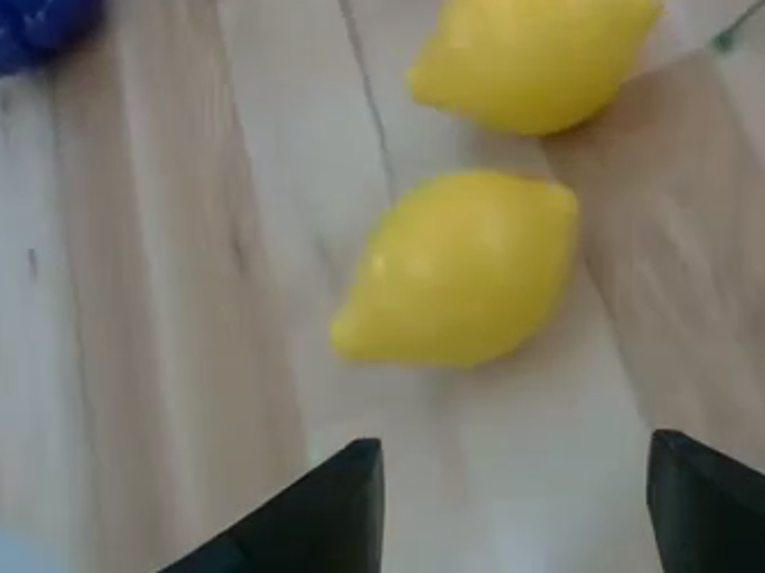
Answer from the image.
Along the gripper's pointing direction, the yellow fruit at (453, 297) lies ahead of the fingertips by 5.1 centimeters.
